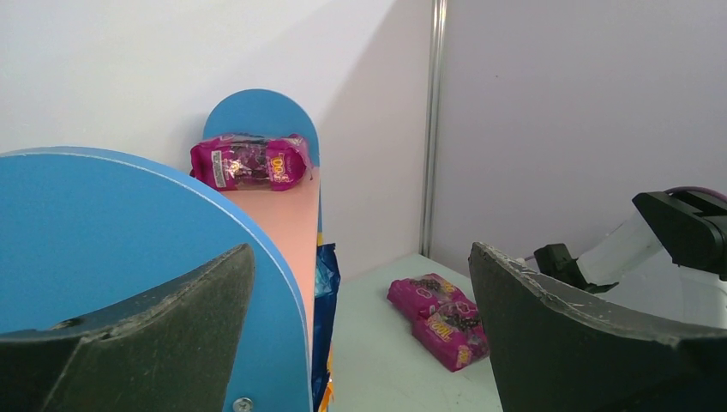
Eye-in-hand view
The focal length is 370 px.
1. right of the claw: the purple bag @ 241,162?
No.
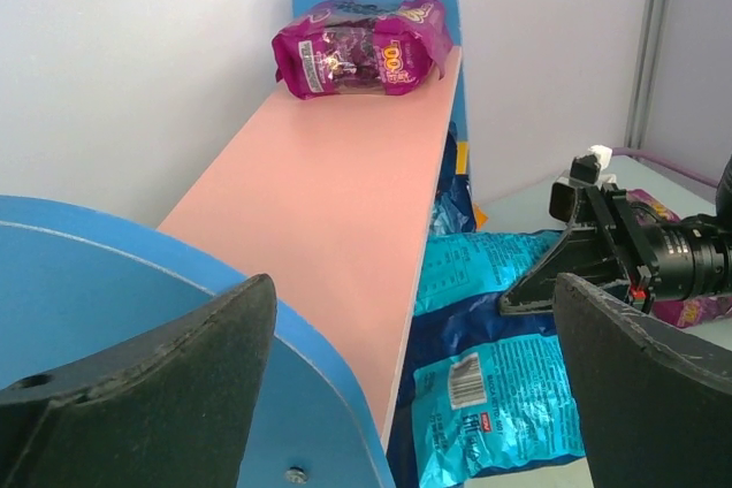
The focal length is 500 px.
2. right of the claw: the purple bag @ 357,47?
No.
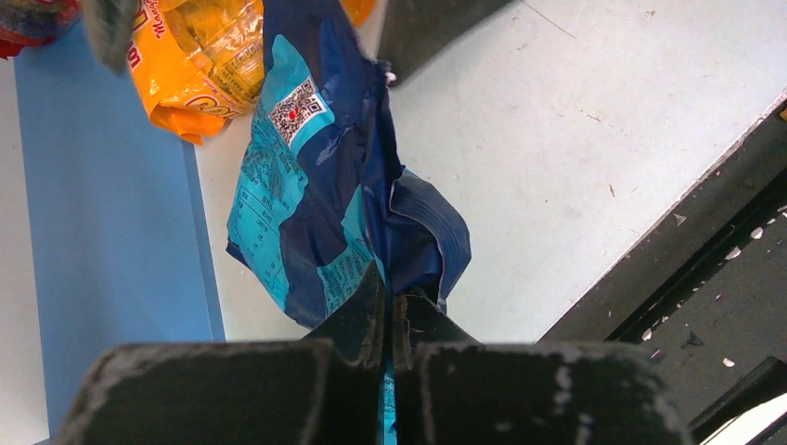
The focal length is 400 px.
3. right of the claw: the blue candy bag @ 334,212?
No.
